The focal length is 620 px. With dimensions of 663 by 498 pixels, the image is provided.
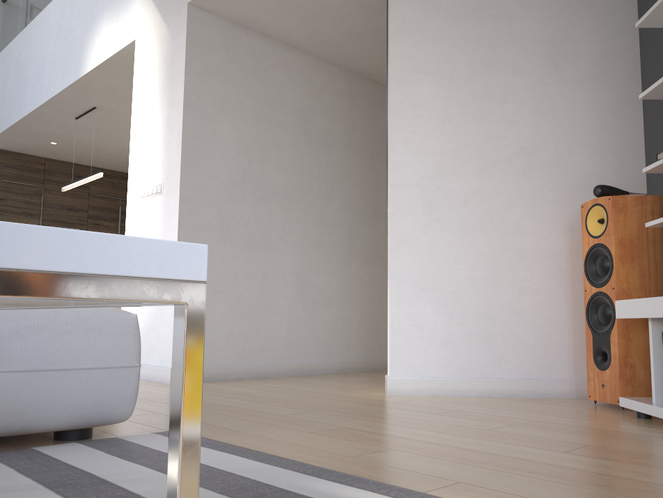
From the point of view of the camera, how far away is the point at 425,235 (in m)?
3.45

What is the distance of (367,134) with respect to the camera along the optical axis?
17.4ft

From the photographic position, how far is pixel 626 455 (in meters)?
1.86

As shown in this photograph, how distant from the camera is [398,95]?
11.6ft

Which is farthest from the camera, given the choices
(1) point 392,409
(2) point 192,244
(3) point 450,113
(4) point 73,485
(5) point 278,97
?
(5) point 278,97

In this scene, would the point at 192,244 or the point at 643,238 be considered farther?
the point at 643,238

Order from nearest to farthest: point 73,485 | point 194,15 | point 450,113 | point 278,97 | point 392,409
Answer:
1. point 73,485
2. point 392,409
3. point 450,113
4. point 194,15
5. point 278,97

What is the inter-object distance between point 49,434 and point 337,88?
146 inches

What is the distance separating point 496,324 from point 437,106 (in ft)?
4.18

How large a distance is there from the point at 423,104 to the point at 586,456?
225cm

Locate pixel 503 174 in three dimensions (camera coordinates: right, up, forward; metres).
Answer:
(0.97, 0.42, 3.48)

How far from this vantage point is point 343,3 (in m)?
4.12

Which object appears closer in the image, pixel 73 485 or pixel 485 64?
pixel 73 485

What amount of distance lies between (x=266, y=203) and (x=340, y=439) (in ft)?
8.68

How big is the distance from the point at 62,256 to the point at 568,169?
11.2ft

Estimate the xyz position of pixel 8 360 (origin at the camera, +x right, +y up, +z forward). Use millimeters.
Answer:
(-918, -316, 1755)

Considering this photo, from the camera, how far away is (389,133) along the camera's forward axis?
11.6 ft

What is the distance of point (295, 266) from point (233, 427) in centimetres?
242

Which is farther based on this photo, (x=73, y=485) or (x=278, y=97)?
(x=278, y=97)

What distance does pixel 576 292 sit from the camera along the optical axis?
3391mm

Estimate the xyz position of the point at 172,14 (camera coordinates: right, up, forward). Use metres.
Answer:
(-1.10, 1.62, 4.28)

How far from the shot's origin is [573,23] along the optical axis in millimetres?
3579

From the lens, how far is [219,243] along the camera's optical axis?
416 cm
